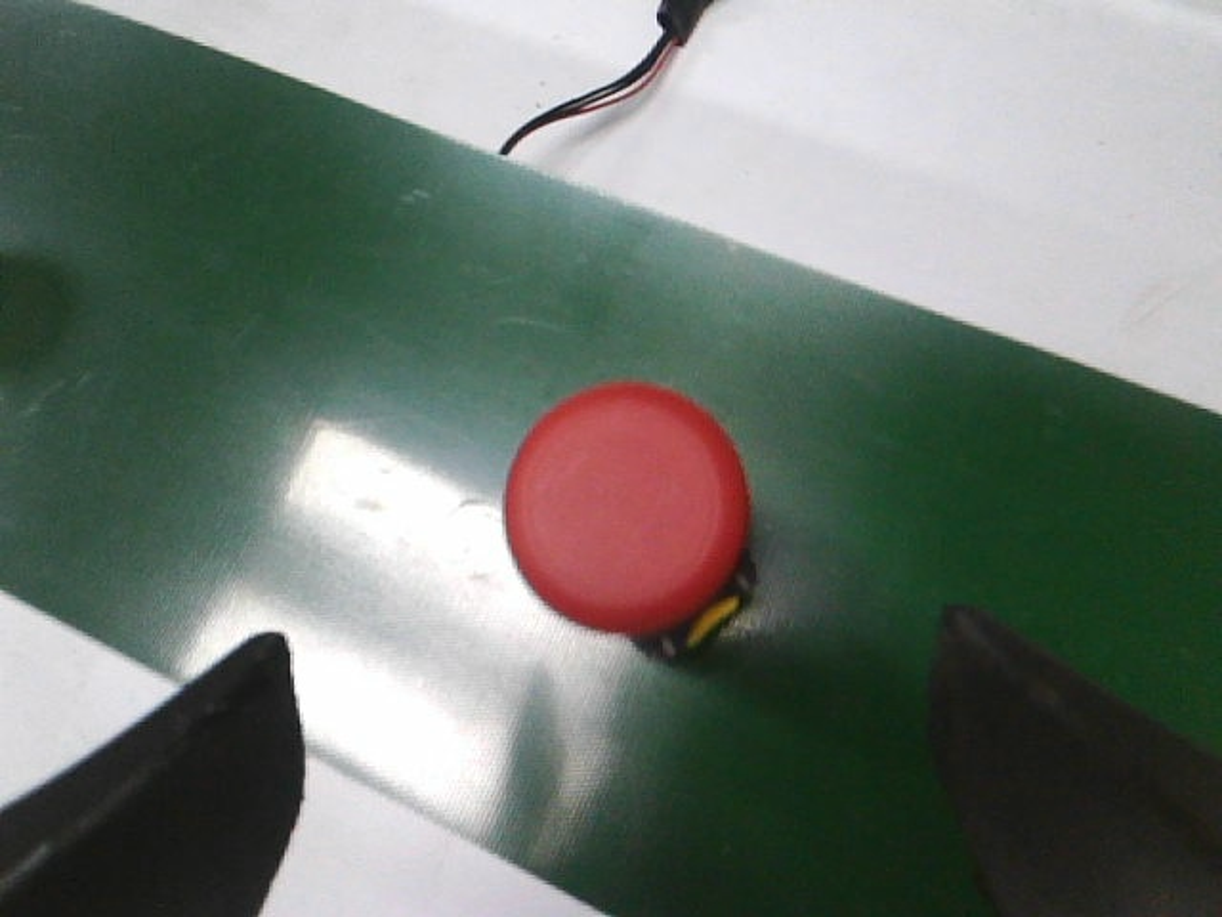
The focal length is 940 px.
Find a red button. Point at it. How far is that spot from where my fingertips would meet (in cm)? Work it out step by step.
Where the fingertips would meet: pixel (629, 695), depth: about 11.7 cm
Red button: pixel (625, 495), depth: about 12.1 cm
Forward = object depth - fingertip depth = 12.1 - 11.7 = 0.4 cm
Right of the fingertips: about 0.0 cm
Down from the fingertips: about -2.4 cm
Total distance = sqrt(forward^2 + right^2 + down^2) = sqrt(0.4^2 + 0.0^2 + (-2.4)^2) = 2.4 cm
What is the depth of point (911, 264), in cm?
29.5
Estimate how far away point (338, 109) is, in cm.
24.8
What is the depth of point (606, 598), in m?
0.118
